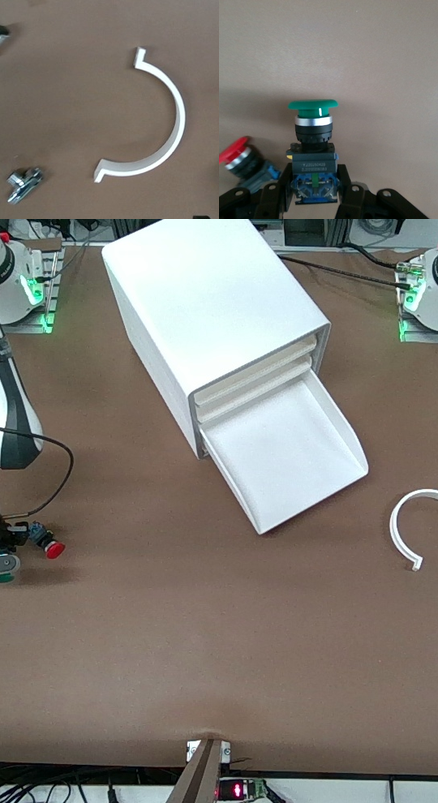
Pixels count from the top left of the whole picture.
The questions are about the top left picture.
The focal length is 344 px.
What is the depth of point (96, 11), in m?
0.43
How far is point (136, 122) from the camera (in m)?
0.47
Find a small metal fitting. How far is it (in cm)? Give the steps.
Pixel: (25, 185)
Endpoints: (12, 172), (29, 191)
Apparent span = √((29 - 12)² + (191 - 172)²) = 25 px
True span ≈ 3.6 cm
Distance = focal length · true span / apparent span = 344 · 3.6 / 25 = 49.5 cm
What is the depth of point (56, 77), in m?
0.45
